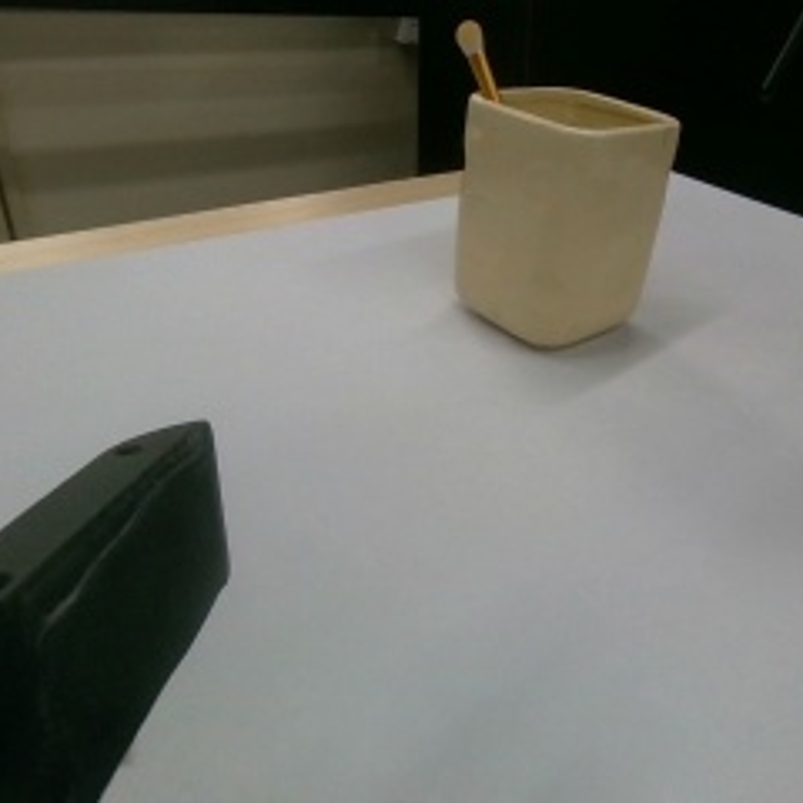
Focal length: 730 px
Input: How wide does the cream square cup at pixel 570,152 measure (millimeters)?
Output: 98 mm
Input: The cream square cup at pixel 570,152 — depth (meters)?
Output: 0.310 m
